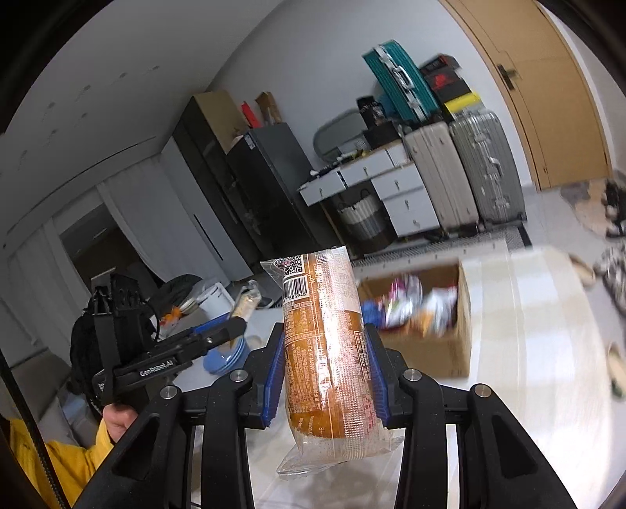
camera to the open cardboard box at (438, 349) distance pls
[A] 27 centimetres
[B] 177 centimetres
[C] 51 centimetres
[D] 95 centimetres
A
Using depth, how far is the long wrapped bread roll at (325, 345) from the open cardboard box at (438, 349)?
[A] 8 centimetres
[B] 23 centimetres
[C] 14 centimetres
B
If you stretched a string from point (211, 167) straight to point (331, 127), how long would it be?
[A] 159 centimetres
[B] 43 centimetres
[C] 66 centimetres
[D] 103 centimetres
A
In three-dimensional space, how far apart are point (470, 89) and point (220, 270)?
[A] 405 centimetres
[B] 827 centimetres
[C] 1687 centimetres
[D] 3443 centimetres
A
